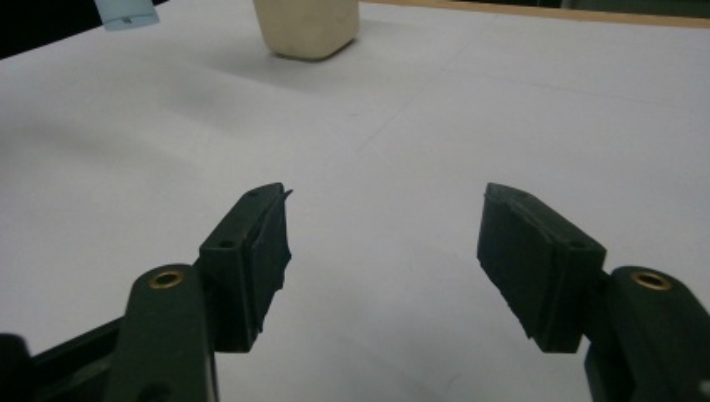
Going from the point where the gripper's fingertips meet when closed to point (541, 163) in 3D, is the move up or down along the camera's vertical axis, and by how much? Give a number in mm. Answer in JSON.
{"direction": "up", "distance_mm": 28}

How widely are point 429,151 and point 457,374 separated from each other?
0.135 m

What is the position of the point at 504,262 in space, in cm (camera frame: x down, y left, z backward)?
(1.5, -3.7, -8.9)

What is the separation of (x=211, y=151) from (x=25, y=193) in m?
0.122

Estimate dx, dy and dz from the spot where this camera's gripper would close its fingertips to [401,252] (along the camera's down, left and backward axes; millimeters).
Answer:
(18, -14, -62)

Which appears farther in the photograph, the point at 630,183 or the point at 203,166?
the point at 203,166

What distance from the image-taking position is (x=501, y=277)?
0.091m

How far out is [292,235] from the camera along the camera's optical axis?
189 millimetres

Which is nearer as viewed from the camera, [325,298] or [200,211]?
[325,298]

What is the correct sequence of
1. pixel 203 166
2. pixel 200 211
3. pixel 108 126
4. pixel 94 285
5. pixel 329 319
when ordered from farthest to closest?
pixel 108 126
pixel 203 166
pixel 200 211
pixel 94 285
pixel 329 319

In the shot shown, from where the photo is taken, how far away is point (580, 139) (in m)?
0.222

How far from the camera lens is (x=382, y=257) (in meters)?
0.174

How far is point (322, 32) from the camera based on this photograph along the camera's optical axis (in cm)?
32.6

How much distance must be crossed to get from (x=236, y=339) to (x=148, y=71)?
0.388 meters

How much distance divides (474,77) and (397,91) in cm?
6.4

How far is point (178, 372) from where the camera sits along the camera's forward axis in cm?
4.9

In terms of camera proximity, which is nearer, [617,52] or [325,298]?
[325,298]

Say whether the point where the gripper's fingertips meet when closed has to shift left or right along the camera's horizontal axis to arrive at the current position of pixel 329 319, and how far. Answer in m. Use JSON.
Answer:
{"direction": "left", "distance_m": 0.020}

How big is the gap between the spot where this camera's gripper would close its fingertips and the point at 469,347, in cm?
6.7

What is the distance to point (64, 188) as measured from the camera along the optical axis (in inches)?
9.38

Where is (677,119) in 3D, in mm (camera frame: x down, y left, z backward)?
(-51, -201, -226)

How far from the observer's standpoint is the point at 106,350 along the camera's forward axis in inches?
2.57

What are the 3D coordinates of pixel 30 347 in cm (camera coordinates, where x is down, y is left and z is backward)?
(6.4, 14.0, -15.7)

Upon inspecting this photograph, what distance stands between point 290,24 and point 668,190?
0.300 m

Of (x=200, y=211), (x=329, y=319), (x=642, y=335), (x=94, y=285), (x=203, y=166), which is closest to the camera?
(x=642, y=335)

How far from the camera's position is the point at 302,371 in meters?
0.139

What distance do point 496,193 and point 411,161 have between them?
0.131 m
